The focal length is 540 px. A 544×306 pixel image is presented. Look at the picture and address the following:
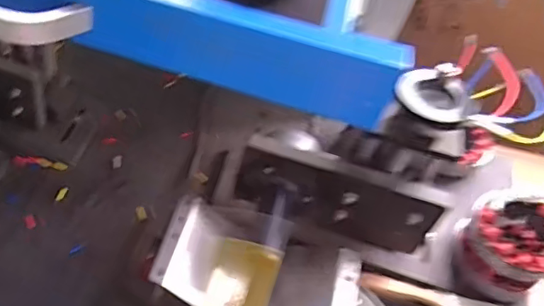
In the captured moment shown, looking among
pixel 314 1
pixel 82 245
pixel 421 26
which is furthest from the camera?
pixel 421 26

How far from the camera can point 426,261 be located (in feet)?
2.128

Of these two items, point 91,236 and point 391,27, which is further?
point 391,27

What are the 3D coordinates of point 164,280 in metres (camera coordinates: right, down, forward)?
(-0.101, 0.116, 0.504)

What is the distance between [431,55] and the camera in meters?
1.423

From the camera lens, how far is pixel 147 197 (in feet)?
2.016

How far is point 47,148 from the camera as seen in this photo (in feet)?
2.036

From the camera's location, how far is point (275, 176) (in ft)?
1.845

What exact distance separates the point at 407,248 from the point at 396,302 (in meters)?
0.057

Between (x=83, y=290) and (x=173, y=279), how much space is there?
0.324 feet

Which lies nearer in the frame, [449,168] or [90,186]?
[90,186]

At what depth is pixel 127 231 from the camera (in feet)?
1.913

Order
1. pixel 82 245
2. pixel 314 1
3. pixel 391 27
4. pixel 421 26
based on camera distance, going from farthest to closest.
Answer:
pixel 421 26
pixel 391 27
pixel 82 245
pixel 314 1

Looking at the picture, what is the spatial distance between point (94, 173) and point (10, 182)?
0.097 metres

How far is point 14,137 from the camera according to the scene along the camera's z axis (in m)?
0.610

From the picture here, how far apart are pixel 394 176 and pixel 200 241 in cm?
19.7

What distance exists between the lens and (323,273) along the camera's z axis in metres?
0.566

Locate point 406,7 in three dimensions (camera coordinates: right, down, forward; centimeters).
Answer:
(14.4, -16.4, 63.6)

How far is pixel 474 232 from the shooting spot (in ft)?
2.070

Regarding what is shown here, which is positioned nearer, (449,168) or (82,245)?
(82,245)

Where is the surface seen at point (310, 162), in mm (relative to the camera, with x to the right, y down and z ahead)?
(34, 8, 558)

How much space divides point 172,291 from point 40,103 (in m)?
0.254

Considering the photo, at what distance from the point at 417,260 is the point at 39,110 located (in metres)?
0.446
